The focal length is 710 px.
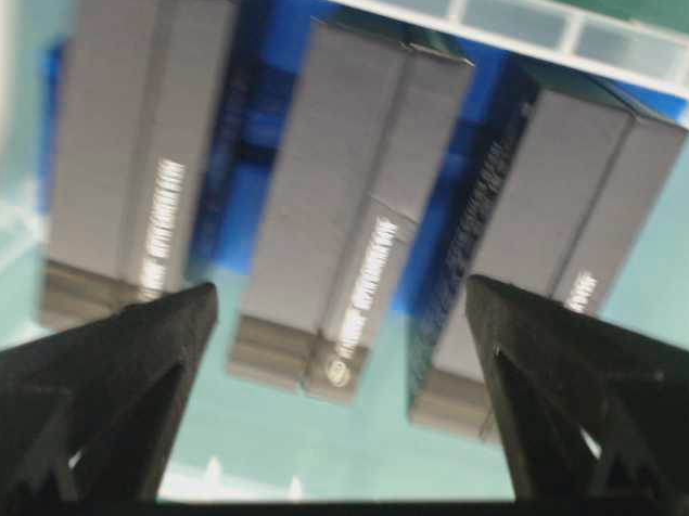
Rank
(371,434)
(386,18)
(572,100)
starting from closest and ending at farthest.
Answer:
(572,100) → (386,18) → (371,434)

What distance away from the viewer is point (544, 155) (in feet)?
0.784

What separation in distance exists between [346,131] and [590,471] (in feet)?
0.498

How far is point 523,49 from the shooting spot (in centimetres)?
18.0

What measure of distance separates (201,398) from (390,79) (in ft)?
0.498

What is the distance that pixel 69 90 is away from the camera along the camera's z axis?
24.0cm

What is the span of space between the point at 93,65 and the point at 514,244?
0.157 metres

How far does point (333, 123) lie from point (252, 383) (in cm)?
12.1

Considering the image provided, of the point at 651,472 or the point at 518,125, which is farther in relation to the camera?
the point at 518,125

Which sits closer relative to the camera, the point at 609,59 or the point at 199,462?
the point at 609,59

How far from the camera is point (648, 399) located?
8.7 centimetres

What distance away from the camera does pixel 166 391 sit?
133 millimetres

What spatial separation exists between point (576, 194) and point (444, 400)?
96 mm

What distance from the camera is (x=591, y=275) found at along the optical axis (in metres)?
0.255

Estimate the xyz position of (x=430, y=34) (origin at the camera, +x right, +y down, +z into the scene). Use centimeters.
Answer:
(3.1, -8.1, 25.7)

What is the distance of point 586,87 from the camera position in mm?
248

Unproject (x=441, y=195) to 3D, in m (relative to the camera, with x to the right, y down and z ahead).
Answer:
(0.047, -0.030, 0.341)

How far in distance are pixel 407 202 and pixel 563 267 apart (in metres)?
0.062

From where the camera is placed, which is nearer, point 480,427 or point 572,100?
point 572,100

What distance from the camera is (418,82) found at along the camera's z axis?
0.232m

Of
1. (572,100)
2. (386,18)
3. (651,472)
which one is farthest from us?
(386,18)

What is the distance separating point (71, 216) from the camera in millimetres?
257

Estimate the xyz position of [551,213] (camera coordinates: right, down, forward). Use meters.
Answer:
(0.072, -0.016, 0.247)
